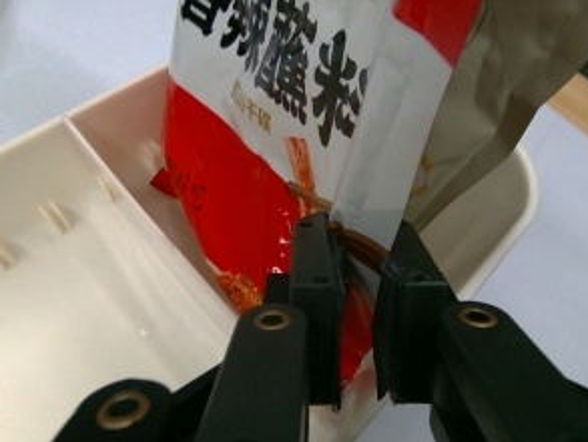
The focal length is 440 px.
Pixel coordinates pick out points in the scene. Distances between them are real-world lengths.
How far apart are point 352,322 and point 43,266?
0.152 m

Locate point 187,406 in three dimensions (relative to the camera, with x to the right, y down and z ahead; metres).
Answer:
(-0.015, 0.026, 0.061)

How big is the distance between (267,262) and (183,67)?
0.074 meters

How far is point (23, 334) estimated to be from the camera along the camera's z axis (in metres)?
0.176

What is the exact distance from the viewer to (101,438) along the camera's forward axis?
0.051 meters

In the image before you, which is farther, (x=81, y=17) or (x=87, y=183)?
(x=81, y=17)

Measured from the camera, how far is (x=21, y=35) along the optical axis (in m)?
0.245

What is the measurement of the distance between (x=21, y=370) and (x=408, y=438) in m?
0.157

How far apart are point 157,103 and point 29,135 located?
51 mm

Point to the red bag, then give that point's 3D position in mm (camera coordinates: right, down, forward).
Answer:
(289,107), at (-1, -26, 99)

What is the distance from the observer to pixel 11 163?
0.523 ft

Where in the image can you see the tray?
(17,310)

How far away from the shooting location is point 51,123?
162 mm

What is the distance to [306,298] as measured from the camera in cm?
7.2

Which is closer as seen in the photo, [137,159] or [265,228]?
[265,228]

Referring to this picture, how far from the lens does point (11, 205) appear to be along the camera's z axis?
0.171 meters

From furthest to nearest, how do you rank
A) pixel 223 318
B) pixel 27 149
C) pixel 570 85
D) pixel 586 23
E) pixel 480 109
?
pixel 570 85, pixel 223 318, pixel 27 149, pixel 480 109, pixel 586 23

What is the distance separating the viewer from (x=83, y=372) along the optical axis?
0.173m

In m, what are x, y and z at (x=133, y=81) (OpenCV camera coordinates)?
(-0.063, -0.055, 0.175)
